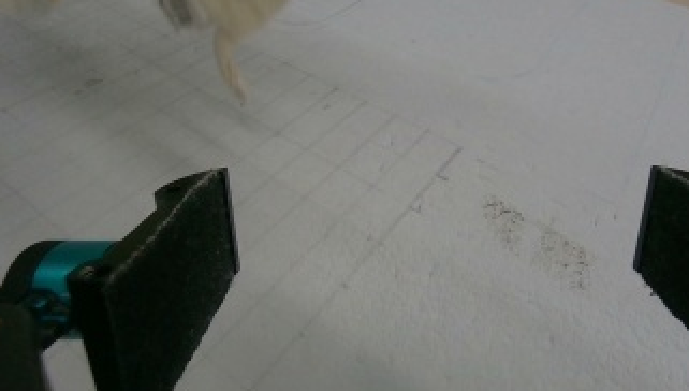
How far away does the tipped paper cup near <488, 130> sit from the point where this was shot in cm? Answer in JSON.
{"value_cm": null}
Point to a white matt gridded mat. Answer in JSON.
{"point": [380, 342]}
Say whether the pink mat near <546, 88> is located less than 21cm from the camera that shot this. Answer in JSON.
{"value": null}
